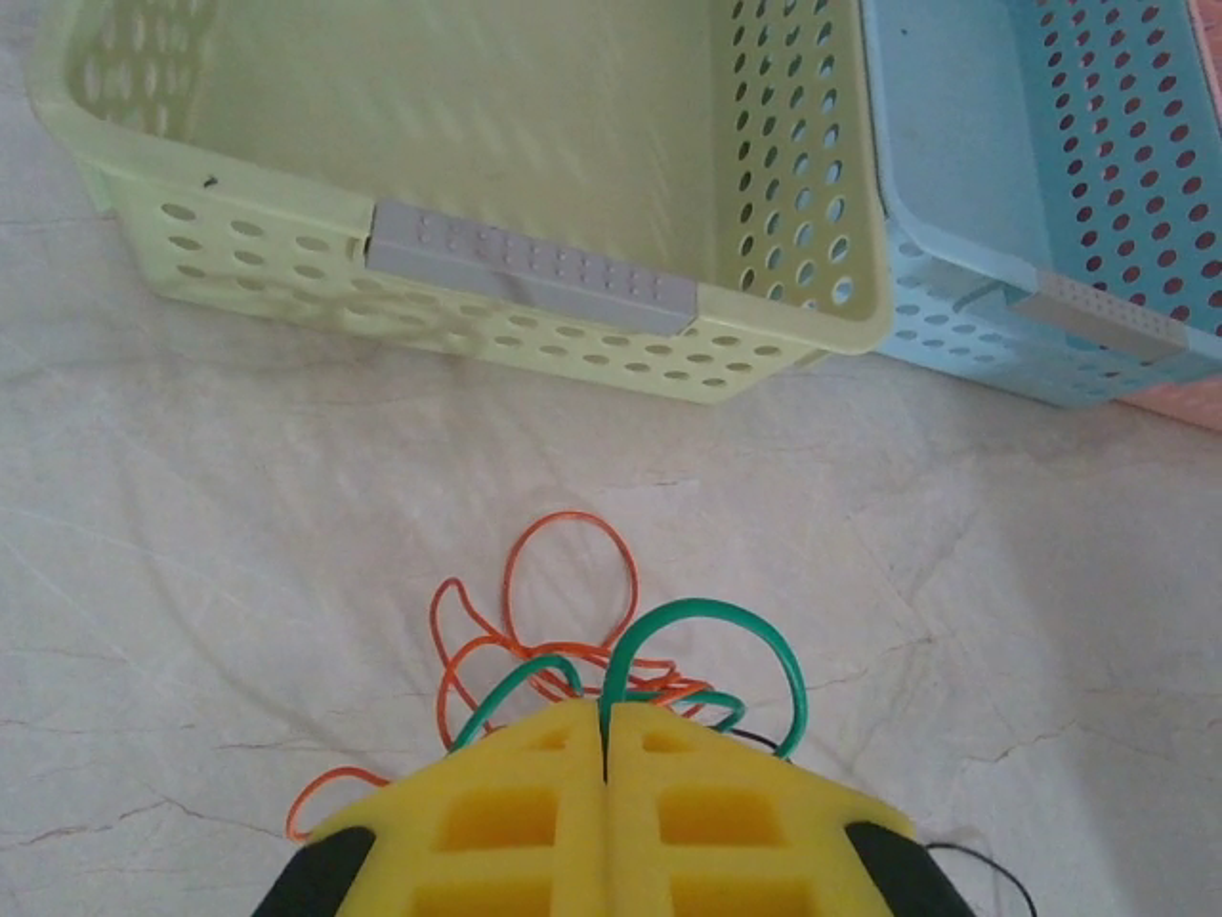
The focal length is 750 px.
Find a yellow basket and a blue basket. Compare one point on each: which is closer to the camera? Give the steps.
Yellow basket: at (613, 191), depth ≈ 28.9 cm
Blue basket: at (1051, 142), depth ≈ 40.7 cm
Comparison: 28.9 < 40.7
Closer to the camera: yellow basket
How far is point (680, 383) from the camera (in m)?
0.258
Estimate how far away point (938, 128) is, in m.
0.387
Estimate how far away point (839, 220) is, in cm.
23.5
